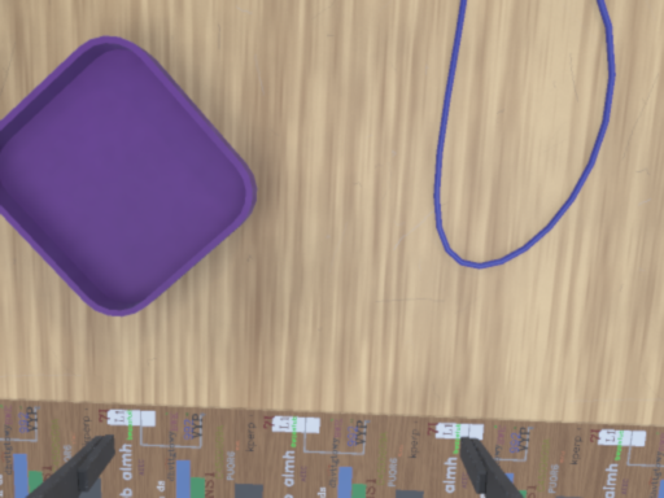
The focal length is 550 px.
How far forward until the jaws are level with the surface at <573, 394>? Close to 121 millimeters.
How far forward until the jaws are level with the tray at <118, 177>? Close to 119 millimeters.
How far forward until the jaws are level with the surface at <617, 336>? Close to 121 millimeters.
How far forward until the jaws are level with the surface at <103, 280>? Close to 119 millimeters.
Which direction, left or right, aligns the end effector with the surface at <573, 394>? Going by the photo, right.
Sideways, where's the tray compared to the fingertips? Estimate: 86 millimeters to the left.
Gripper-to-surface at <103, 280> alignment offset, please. Shift it 96 millimeters to the left and 18 millimeters up.
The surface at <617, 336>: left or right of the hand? Hmm, right.
